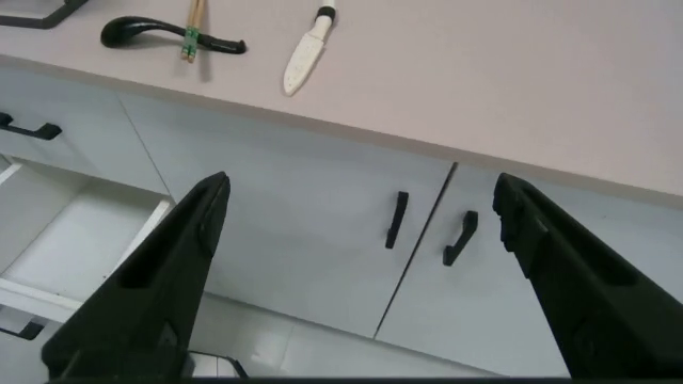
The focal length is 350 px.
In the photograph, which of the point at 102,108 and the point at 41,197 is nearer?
the point at 102,108

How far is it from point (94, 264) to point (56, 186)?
18.0 cm

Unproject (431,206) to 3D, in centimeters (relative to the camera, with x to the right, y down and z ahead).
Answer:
(10.0, 1.3, 39.0)

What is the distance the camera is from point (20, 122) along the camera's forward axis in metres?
0.482

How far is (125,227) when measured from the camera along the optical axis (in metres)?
0.683

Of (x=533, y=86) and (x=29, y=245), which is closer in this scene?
(x=533, y=86)

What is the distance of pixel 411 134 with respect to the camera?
30.9 centimetres

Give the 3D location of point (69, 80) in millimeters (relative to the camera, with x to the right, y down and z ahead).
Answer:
(-285, -121, 363)

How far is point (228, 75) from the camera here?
0.351 meters

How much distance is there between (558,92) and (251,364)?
0.845 m

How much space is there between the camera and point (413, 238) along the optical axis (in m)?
0.448

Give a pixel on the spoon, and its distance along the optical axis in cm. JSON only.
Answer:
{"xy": [120, 32], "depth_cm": 36.3}

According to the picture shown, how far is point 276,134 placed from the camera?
14.05 inches

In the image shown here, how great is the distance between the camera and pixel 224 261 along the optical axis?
68.1 cm

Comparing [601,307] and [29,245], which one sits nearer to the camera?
[601,307]

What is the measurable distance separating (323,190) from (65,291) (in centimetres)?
53.0

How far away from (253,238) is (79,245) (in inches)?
14.44

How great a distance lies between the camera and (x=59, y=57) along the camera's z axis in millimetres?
361
